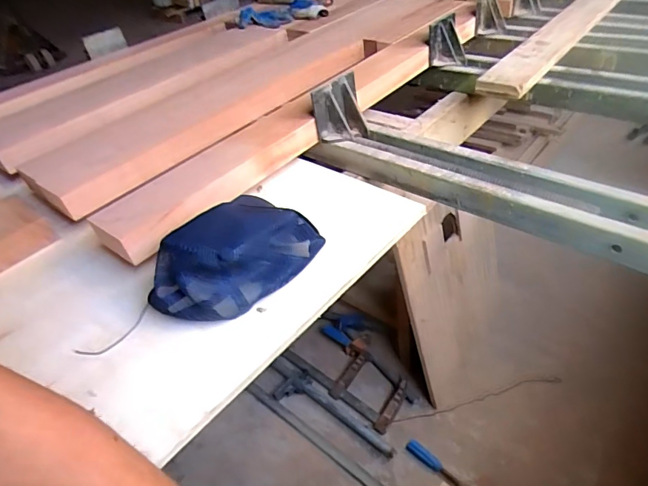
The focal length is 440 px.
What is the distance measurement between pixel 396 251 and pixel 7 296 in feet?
2.223

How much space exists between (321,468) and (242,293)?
0.805 metres

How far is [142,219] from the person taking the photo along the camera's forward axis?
63.5 centimetres

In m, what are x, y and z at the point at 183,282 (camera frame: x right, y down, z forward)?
(-0.167, 0.047, 0.539)

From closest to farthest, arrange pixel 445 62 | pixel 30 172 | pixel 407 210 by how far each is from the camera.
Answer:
pixel 407 210, pixel 30 172, pixel 445 62

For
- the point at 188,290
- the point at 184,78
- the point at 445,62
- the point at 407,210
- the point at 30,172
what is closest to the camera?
the point at 188,290

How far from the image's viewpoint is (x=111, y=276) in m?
0.653

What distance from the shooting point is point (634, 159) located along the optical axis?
6.944ft

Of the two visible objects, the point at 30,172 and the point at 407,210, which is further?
the point at 30,172

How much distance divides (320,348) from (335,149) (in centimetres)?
82.9

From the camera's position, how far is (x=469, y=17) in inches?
43.13

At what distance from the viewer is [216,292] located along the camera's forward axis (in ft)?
1.809

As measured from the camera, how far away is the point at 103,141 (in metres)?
0.865

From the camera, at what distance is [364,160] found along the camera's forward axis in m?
0.768

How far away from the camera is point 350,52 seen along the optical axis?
42.97 inches

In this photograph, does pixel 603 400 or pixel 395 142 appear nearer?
pixel 395 142

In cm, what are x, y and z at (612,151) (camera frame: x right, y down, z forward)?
(143.2, -45.4, 207.3)

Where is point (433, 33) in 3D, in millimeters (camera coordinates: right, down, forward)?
(244, -463, 954)

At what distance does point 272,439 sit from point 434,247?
0.693m

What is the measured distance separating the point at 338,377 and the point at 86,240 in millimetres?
892

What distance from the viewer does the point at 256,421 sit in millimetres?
1267

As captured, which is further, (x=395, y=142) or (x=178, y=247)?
(x=395, y=142)

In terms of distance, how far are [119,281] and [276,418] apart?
2.596 feet
